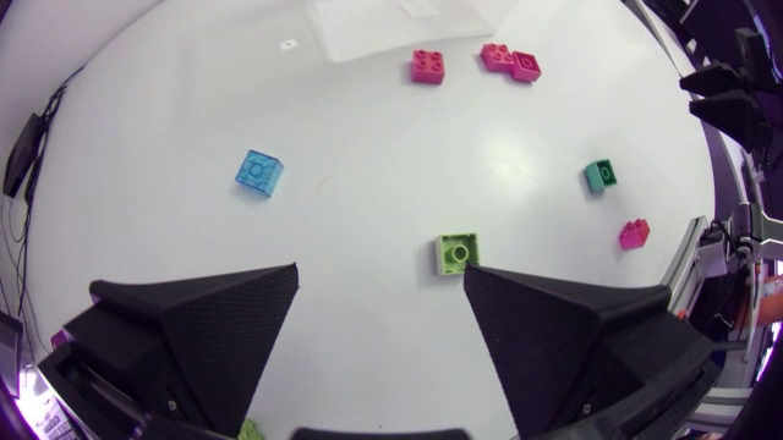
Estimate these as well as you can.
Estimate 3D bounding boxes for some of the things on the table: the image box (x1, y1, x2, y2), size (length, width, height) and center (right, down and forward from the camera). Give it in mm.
blue translucent toy block: [236, 150, 284, 197], [35, 30, 19], [-114, -39, 224] mm
pink toy block: [411, 50, 445, 84], [35, 33, 22], [38, -156, 257] mm

